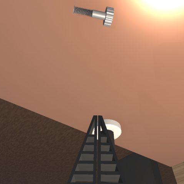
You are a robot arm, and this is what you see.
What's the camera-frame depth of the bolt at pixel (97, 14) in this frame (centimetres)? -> Approximately 26.4 cm.
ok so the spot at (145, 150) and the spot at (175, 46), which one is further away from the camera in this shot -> That would be the spot at (145, 150).
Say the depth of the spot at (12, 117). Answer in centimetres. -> The camera is 204.6 cm from the spot at (12, 117).
